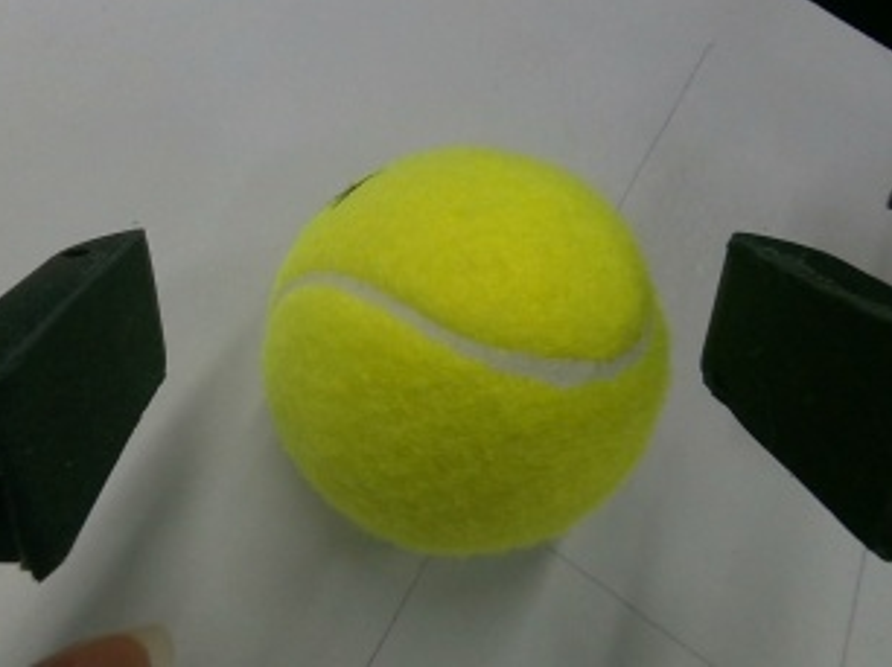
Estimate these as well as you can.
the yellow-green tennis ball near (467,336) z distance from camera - 0.078 meters
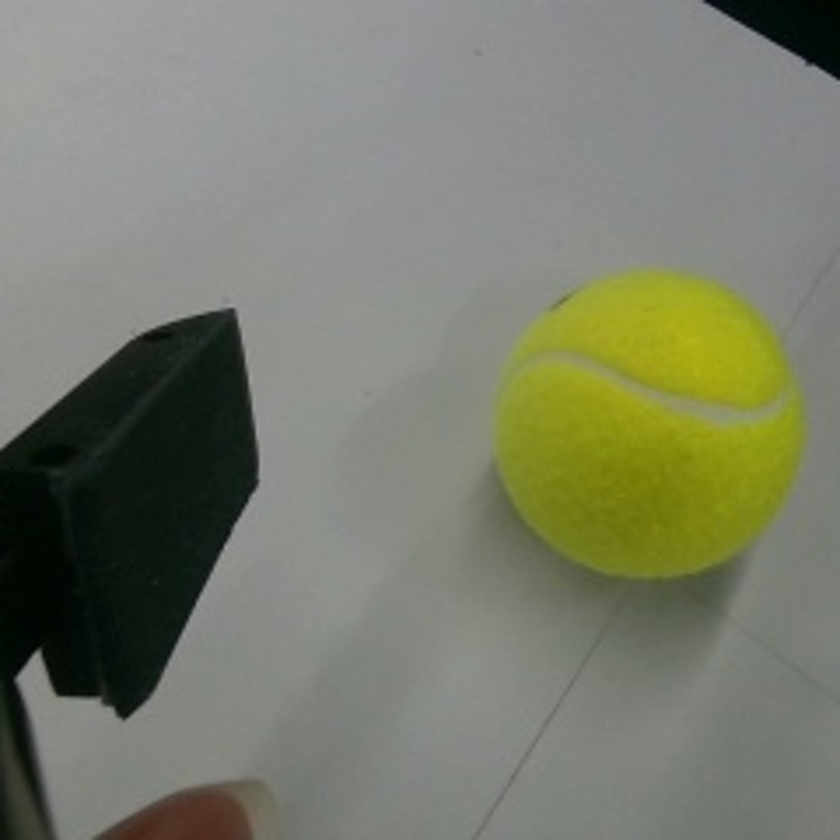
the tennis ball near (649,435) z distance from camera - 0.138 meters
